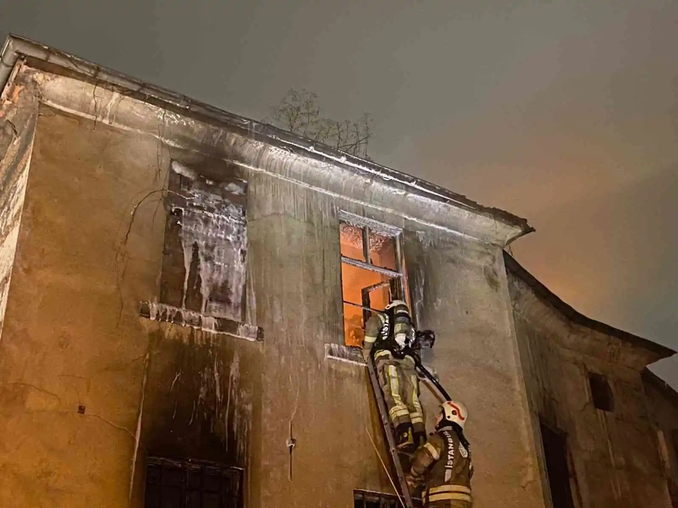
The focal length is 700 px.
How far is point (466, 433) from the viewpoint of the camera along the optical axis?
8.51m

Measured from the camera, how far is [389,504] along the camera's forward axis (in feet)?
24.6

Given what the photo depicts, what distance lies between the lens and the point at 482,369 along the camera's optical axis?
9133mm

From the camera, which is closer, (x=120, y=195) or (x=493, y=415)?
(x=120, y=195)

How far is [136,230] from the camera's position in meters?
7.20

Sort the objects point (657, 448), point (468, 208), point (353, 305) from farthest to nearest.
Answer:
point (657, 448), point (468, 208), point (353, 305)

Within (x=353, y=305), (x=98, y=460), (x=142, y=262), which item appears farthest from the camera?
(x=353, y=305)

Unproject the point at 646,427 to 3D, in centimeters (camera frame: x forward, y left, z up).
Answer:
(1467, -643, -364)

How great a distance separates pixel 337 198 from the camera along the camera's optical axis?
9125 mm

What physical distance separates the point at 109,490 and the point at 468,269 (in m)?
5.80

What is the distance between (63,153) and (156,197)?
1024 millimetres

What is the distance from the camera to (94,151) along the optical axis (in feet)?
24.1

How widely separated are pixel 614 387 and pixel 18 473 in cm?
1216

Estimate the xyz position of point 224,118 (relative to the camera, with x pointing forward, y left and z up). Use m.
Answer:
(8.20, 1.34, 1.59)

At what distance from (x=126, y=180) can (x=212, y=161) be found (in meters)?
1.17

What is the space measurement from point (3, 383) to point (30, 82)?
315cm

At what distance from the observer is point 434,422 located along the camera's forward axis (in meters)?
8.30

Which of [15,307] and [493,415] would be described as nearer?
[15,307]

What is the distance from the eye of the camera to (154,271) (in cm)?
711

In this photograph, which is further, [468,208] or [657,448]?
[657,448]

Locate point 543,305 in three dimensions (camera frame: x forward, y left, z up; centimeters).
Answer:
(1303, -381, -95)

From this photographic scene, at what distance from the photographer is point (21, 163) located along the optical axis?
7164mm

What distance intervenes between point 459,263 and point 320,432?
360 centimetres
